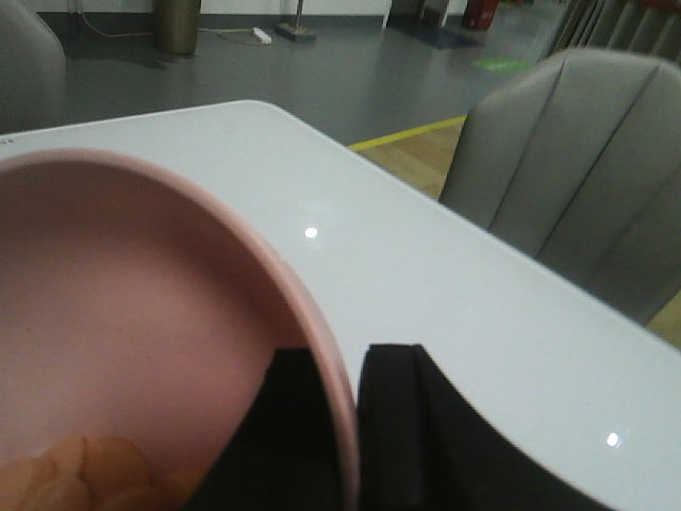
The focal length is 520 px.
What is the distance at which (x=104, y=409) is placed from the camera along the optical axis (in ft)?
0.517

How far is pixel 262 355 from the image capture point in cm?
14.7

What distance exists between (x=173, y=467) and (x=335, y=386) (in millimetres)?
87

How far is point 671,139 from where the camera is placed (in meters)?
0.914

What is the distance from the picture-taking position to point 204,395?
0.505 feet

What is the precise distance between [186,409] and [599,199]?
3.320 feet

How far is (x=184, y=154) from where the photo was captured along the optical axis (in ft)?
2.093

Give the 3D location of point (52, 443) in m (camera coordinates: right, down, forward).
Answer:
(-0.083, 0.058, 0.155)

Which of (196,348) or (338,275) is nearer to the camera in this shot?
(196,348)

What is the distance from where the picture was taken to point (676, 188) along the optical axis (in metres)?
0.886

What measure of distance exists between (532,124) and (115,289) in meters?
1.004

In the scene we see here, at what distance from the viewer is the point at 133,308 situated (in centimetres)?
15.4

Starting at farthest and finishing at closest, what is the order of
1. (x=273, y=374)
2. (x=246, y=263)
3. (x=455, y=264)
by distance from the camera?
1. (x=455, y=264)
2. (x=246, y=263)
3. (x=273, y=374)

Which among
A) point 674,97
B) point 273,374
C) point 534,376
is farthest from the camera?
point 674,97

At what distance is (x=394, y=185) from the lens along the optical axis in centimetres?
69.1

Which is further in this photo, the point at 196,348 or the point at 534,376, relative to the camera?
the point at 534,376

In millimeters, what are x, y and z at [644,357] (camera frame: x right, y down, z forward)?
(301, 112, 519)

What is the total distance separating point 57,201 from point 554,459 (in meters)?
0.388

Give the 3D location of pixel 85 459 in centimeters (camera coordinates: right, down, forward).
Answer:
(-7.3, 6.2, 15.3)

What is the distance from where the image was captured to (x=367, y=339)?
0.451m

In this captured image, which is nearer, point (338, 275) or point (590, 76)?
point (338, 275)

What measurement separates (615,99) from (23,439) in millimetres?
1072

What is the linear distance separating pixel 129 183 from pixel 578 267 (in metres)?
1.048
